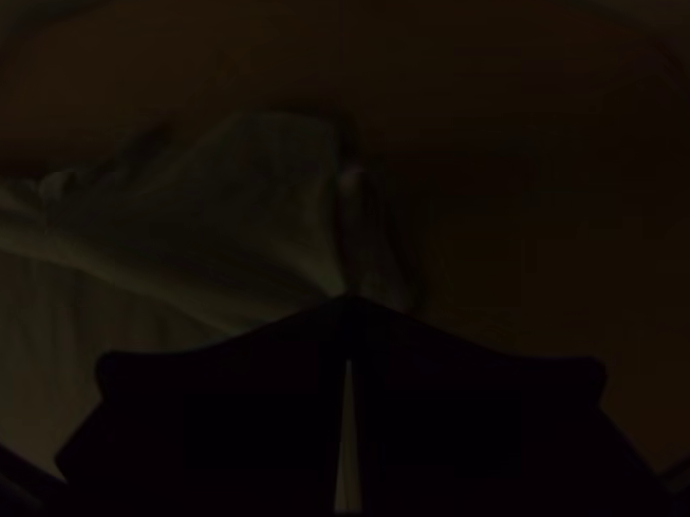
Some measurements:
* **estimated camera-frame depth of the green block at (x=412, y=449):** No green block visible.
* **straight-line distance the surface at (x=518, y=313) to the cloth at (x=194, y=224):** 19 centimetres.
